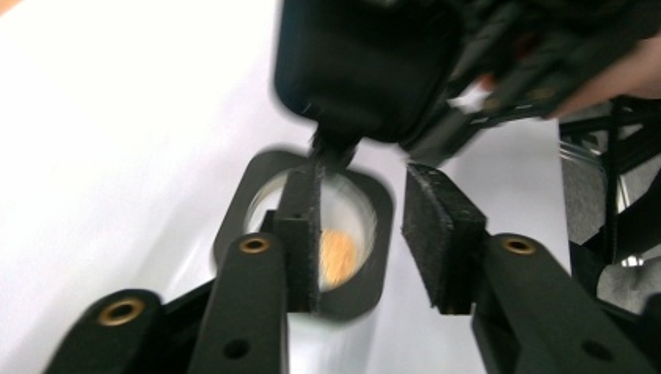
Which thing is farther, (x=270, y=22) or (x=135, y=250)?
(x=270, y=22)

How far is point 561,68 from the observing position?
6.01 inches

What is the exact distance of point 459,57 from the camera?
13.1cm

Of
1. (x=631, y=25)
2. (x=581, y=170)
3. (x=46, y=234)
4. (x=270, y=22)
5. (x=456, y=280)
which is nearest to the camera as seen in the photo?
(x=456, y=280)

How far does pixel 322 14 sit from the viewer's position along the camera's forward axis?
131mm

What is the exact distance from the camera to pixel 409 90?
14.3cm

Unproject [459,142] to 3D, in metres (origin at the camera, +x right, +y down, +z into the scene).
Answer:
(0.065, -0.023, 0.173)

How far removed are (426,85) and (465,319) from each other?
166 mm

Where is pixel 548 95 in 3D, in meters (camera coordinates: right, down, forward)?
(0.100, -0.042, 0.155)

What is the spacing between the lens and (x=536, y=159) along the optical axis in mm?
309

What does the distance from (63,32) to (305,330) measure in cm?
31.0

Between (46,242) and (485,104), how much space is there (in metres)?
0.261

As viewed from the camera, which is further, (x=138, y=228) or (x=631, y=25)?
(x=138, y=228)

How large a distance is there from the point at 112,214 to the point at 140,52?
0.150 meters

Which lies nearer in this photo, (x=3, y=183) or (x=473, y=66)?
(x=473, y=66)

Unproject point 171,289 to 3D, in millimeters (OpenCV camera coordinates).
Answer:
(-95, 62, 203)

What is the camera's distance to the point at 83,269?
200 mm

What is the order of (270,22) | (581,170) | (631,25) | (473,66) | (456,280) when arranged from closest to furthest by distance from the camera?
(456,280) → (631,25) → (473,66) → (270,22) → (581,170)

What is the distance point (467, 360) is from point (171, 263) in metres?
0.196

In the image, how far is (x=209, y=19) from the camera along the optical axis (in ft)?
1.056

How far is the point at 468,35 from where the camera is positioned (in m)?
0.125

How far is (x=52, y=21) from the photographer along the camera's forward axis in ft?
0.939
